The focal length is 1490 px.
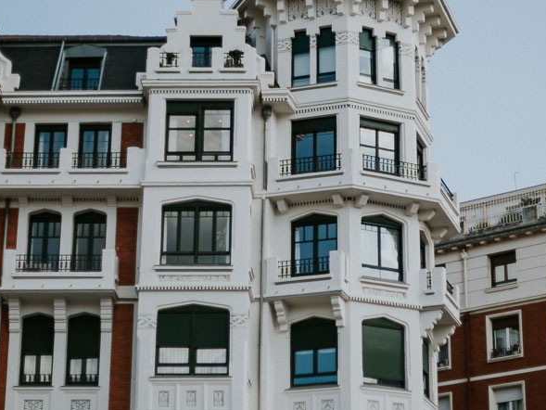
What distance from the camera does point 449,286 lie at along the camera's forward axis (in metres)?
56.0

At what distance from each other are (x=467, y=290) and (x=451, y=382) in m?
4.63

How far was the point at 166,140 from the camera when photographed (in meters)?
52.1

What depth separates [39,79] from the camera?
55.3 metres

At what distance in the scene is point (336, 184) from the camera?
51.7 meters

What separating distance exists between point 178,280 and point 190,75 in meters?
7.43

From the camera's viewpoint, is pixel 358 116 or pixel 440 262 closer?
pixel 358 116

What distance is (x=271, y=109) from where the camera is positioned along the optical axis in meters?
53.5

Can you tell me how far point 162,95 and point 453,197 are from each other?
1193 cm

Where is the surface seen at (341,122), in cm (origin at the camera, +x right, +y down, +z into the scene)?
(244, -292, 5283)

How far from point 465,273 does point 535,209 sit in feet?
15.4

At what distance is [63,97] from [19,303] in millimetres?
7606

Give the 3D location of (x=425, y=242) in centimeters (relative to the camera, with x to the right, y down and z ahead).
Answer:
(564, 139, 5473)

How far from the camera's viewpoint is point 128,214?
172ft

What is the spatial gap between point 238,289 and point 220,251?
1544mm

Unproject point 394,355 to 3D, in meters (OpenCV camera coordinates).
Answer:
(4.16, 5.16, 50.95)

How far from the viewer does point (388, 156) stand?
175 feet

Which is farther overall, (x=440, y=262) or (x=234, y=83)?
(x=440, y=262)

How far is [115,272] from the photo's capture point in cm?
5097

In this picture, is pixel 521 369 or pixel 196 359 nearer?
pixel 196 359

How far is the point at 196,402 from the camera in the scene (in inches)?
1918
